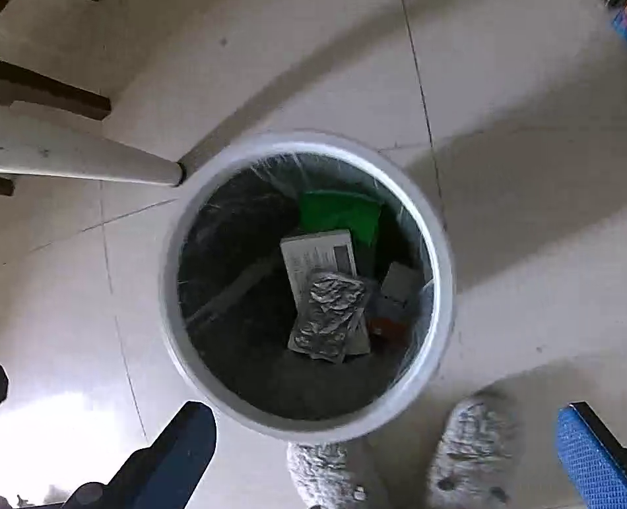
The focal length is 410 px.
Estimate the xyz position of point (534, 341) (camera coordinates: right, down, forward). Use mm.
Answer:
(305, 120, 492)

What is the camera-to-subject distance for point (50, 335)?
0.769 metres

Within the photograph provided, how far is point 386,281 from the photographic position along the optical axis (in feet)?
1.484

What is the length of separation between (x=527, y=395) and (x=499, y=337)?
3.93 inches

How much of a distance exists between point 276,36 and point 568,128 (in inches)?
18.73

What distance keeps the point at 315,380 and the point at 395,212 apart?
188 mm

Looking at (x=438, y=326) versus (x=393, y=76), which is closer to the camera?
(x=438, y=326)

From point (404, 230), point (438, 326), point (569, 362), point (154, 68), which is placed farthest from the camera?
point (154, 68)

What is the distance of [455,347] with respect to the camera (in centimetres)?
52.5

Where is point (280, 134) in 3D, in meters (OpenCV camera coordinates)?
(-0.028, -0.095, 0.311)

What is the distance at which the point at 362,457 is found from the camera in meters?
0.523

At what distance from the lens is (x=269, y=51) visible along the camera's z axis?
23.70 inches

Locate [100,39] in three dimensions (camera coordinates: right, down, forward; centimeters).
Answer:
(-49.9, -48.5, 72.4)

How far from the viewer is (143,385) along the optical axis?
68.4cm

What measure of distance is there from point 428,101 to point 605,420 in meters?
0.554

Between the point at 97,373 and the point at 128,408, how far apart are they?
10.1cm

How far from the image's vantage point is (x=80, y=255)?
2.386ft

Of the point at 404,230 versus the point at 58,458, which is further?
the point at 58,458

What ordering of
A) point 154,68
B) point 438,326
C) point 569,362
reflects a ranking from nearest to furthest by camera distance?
point 438,326 → point 569,362 → point 154,68

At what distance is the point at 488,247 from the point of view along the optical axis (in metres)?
0.511

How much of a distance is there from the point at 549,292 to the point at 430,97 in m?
0.324

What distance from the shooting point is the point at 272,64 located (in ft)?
1.970
